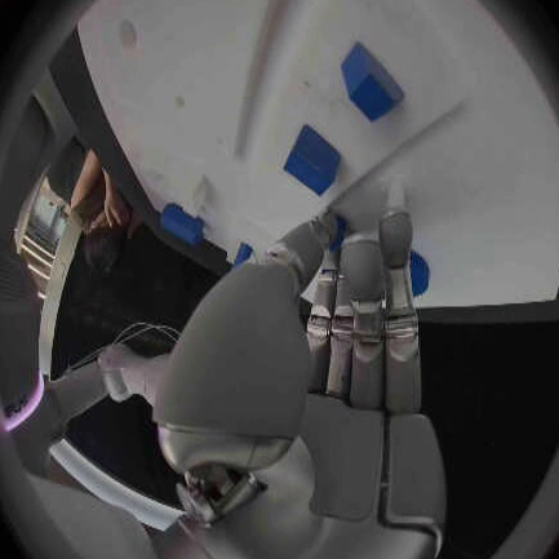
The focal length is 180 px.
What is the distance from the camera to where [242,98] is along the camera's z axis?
0.07m

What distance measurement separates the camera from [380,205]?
92 millimetres

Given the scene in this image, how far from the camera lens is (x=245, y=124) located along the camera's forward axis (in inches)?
3.34

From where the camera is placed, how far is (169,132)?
99 millimetres

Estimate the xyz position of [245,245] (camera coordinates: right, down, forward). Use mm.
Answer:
(-40, -32, 205)

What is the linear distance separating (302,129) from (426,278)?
0.390 ft

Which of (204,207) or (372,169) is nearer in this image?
(372,169)

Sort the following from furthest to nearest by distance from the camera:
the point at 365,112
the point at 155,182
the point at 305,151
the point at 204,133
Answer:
the point at 155,182 > the point at 204,133 > the point at 305,151 > the point at 365,112

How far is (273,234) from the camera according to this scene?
17.6cm

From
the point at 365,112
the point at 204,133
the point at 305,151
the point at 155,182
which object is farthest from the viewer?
the point at 155,182

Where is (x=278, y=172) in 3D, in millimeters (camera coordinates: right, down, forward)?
(-1, -53, 101)

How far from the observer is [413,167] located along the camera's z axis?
0.06 meters

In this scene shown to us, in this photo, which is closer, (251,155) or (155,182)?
(251,155)

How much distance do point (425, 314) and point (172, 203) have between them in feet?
1.24

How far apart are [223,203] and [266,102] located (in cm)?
11.1

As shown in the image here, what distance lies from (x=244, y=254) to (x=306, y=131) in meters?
0.15

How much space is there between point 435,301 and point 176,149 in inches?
10.38

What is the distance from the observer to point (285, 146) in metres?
0.08

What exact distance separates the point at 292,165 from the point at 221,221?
0.16 meters

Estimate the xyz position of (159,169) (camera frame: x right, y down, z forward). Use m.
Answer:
(-0.122, -0.090, 0.142)

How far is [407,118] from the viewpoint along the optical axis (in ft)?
0.14

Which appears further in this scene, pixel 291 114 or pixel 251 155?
pixel 251 155

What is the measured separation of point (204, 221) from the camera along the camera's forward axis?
0.760ft
